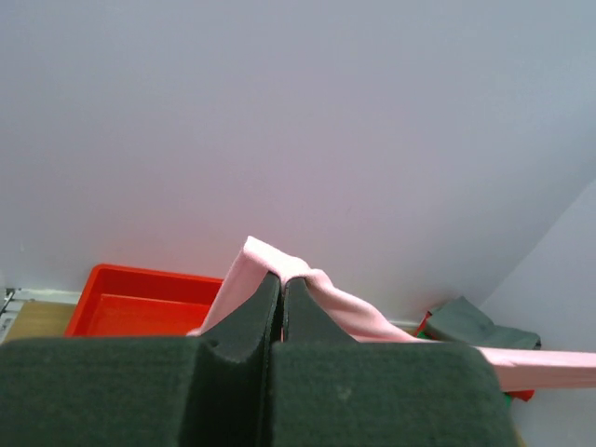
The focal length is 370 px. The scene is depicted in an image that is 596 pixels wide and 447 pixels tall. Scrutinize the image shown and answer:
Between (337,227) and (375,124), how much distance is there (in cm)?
23.9

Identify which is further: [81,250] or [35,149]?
[81,250]

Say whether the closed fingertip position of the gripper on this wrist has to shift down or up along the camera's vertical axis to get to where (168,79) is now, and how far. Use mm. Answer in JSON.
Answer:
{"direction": "up", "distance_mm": 254}

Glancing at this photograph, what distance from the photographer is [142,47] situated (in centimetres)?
54.2

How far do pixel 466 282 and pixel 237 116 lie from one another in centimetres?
75.1

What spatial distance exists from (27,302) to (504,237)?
43.03 inches

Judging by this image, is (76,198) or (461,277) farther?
(461,277)

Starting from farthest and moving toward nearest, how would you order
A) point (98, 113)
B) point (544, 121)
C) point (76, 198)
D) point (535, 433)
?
point (535, 433)
point (544, 121)
point (76, 198)
point (98, 113)

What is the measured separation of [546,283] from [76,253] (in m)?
1.088

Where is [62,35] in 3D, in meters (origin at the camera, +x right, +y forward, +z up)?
(-0.340, 0.516, 0.275)

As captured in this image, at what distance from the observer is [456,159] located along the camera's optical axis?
749mm

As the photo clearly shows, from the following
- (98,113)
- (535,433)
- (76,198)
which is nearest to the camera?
(98,113)

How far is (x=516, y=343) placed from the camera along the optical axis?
811 mm

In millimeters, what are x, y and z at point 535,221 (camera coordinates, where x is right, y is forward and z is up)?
(583, 894, 17)

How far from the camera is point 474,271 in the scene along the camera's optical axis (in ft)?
3.186

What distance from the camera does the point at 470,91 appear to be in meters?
0.666

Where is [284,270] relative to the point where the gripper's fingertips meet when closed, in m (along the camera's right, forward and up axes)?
(0.000, -0.013, 0.003)

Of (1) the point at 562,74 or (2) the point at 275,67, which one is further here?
(1) the point at 562,74

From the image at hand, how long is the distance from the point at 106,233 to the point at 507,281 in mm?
1010

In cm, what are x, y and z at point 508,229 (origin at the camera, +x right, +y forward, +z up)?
(51.6, 89.6, -0.4)

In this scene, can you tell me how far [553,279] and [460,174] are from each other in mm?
387

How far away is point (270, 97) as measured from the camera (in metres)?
0.616

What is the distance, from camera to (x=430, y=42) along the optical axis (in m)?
0.604

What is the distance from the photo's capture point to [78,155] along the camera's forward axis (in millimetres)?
621

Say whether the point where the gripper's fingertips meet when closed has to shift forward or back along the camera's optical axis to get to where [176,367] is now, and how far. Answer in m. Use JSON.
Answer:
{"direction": "back", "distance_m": 0.116}

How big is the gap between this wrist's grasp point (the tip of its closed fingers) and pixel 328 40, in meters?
0.535

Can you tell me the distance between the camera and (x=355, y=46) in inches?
23.17
